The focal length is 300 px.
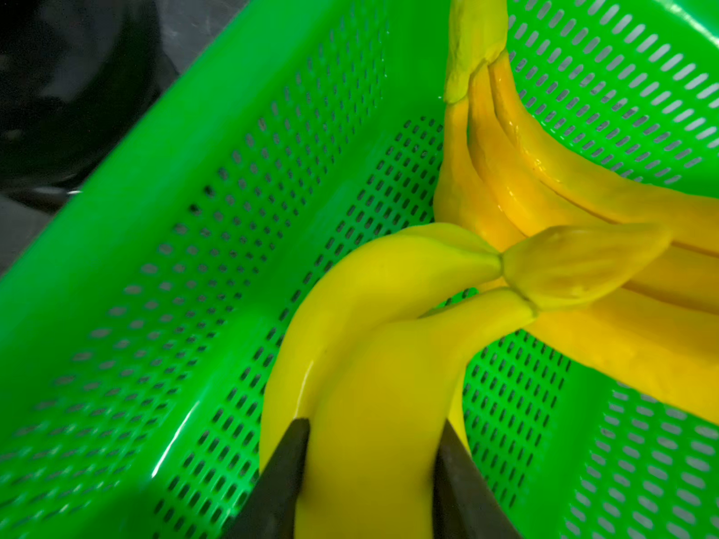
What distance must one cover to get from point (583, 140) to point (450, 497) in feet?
0.669

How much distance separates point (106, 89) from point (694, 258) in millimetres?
235

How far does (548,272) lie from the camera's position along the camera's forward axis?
84 mm

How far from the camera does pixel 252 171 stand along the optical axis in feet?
0.393

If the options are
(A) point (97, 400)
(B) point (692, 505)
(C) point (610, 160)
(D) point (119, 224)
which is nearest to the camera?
(D) point (119, 224)

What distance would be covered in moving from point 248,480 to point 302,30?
0.131m

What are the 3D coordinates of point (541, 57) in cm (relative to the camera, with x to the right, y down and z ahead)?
(10.1, -11.0, 16.5)

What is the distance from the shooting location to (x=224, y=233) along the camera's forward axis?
127mm

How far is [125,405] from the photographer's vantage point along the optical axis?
0.409 feet

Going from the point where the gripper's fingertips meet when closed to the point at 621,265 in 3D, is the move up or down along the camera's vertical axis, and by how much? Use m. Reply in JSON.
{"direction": "up", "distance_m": 0.050}

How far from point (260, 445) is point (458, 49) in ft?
0.533

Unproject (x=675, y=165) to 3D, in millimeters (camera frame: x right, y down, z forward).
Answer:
(177, -55, 168)

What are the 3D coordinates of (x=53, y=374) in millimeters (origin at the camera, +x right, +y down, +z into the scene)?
(-89, 29, 88)

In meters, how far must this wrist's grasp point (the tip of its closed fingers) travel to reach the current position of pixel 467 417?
0.104

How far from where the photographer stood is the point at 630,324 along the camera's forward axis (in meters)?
0.126

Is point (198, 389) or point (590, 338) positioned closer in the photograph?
point (590, 338)

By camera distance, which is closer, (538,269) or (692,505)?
(538,269)

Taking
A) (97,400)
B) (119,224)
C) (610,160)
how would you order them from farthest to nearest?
(610,160)
(97,400)
(119,224)

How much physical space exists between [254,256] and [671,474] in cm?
22.0

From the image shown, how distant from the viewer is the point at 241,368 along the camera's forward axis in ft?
0.543

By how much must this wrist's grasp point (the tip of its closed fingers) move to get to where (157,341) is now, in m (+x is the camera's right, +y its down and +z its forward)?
(-0.081, -0.022, 0.025)

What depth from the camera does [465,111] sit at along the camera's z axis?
0.146 m

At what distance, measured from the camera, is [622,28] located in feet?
0.467

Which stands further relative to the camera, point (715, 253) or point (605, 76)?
point (605, 76)

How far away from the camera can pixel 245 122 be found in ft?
0.336

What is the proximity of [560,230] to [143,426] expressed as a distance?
184 mm

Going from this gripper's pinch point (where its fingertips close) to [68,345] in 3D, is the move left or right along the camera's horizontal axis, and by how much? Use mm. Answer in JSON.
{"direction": "left", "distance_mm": 84}
